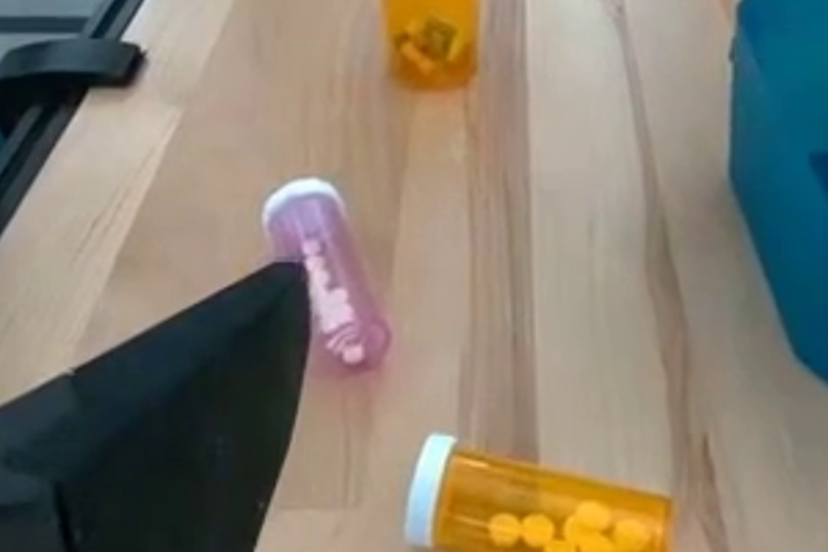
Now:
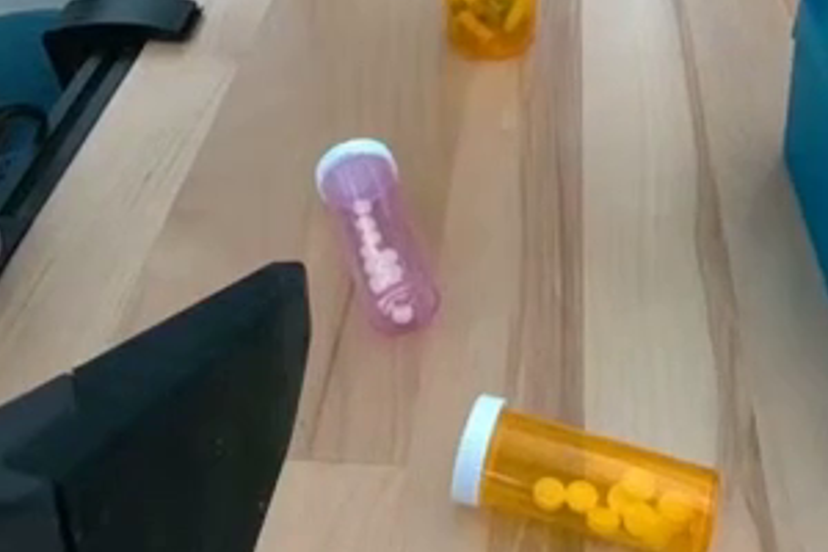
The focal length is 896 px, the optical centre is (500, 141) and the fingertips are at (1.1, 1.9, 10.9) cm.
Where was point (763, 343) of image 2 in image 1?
[713, 366]
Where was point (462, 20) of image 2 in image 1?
[405, 53]
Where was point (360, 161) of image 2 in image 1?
[307, 201]
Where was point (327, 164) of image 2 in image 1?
[273, 204]
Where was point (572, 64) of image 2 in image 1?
[518, 93]
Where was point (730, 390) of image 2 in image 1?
[682, 415]
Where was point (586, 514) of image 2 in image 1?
[542, 548]
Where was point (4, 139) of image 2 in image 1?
out of view
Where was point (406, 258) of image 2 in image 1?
[356, 297]
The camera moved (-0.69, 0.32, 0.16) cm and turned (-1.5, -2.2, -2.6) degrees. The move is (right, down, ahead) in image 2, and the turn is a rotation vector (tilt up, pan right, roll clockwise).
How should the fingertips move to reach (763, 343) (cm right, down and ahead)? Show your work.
In image 1: (713, 366)
Lens distortion: small
Without the rotation = (713, 366) rotated by (1.5, 2.2, 2.6) degrees = (738, 353)
Shift in x = 738 - 763 = -25 px
Pixels from centre = 738 - 500 = 238 px
Depth = (focal length * move right - pixels from centre * move ahead) / shift = (896 * (-0.69) - 238 * 0.16) / (-25) = (-618.24 - 38.08) / (-25) = -656.32 / (-25) = 26.3 cm
Right of the camera = (x - centre x) * depth / focal length = (763 - 500) * 26.3 / 896 = 7.7 cm
Down from the camera = (y - centre y) * depth / focal length = (343 - 141) * 26.3 / 896 = 5.9 cm
From the fingertips = (right, down, depth) - fingertips = (7.7, 5.9, 26.3) - (1.1, 1.9, 10.9) = (6.6, 4.0, 15.4) cm
Between the fingers? no
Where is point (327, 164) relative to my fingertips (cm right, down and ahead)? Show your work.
In image 1: (273, 204)
Lens distortion: small
Without the rotation = (273, 204) rotated by (1.5, 2.2, 2.6) degrees = (307, 171)
Shift in x = 307 - 327 = -20 px
Pixels from centre = 307 - 500 = -193 px
Depth = (focal length * move right - pixels from centre * move ahead) / shift = (896 * (-0.69) - (-193) * 0.16) / (-20) = (-618.24 - (-30.88)) / (-20) = -587.36 / (-20) = 29.4 cm
Right of the camera = (x - centre x) * depth / focal length = (327 - 500) * 29.4 / 896 = -5.7 cm
Down from the camera = (y - centre y) * depth / focal length = (164 - 141) * 29.4 / 896 = 0.8 cm
From the fingertips = (right, down, depth) - fingertips = (-5.7, 0.8, 29.4) - (1.1, 1.9, 10.9) = (-6.8, -1.1, 18.5) cm
Between the fingers? no
